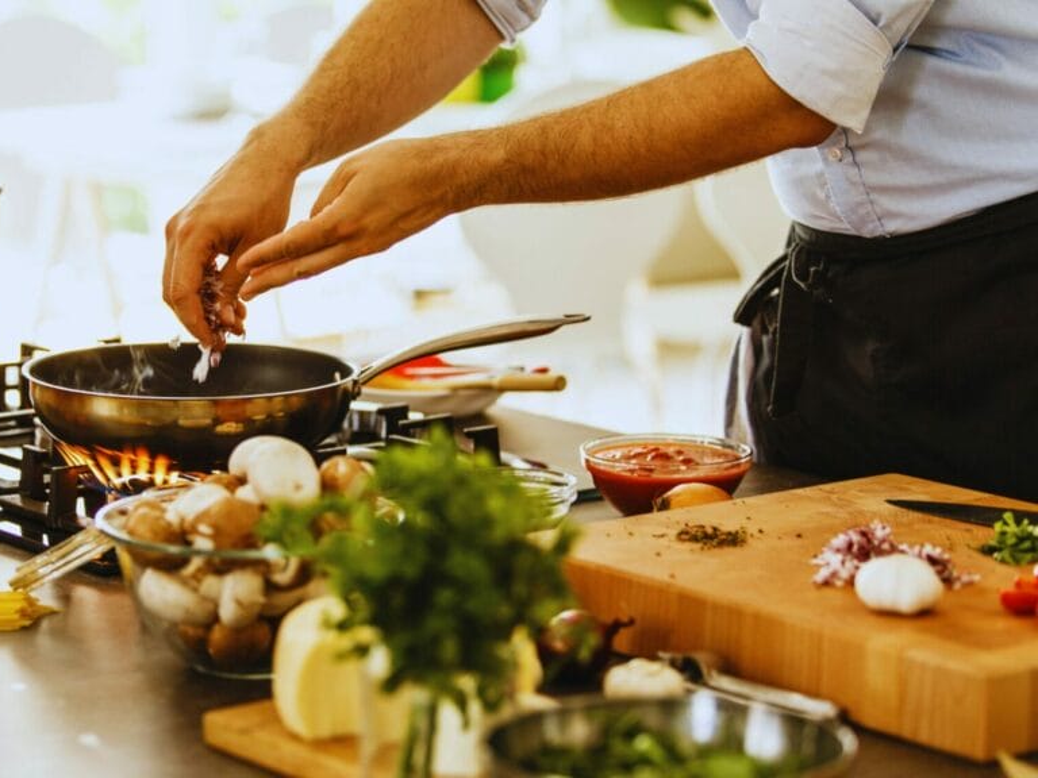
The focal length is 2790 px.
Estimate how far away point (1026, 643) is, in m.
1.78
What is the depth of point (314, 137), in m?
2.62
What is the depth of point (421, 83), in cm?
280.2
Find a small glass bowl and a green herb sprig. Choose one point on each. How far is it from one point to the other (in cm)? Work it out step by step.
Small glass bowl: pixel (200, 600), depth ~ 181.8 cm
Green herb sprig: pixel (437, 567), depth ~ 146.0 cm
Offset in the image plane ~ 14.8 cm
Depth offset = 181.8 - 146.0 = 35.8 cm
Total distance = sqrt(offset in the image plane**2 + depth offset**2) = sqrt(14.8**2 + 35.8**2) = 38.7 cm
